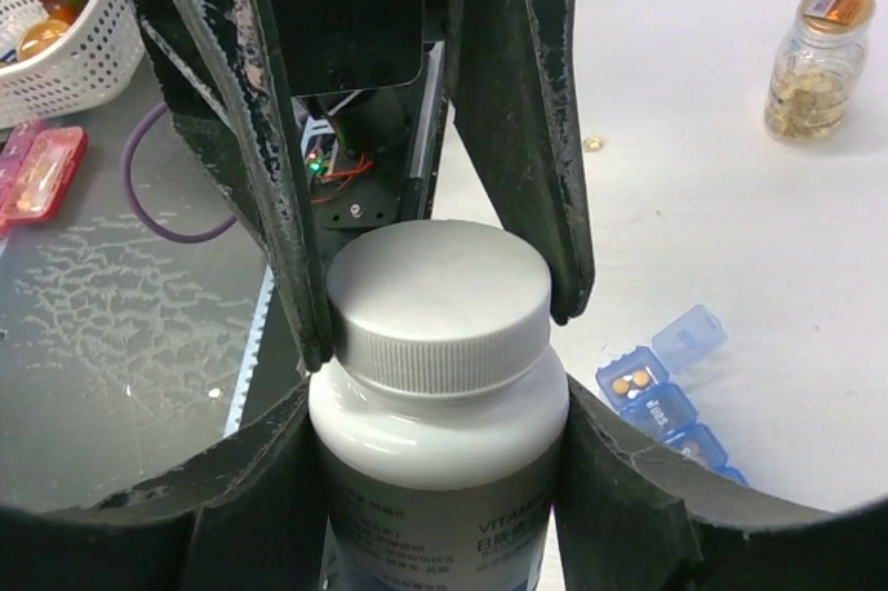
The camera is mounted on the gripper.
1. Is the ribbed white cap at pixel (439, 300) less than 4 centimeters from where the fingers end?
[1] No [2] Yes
[1]
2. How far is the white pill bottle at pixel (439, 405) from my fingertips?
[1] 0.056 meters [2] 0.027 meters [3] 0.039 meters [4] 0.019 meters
[1]
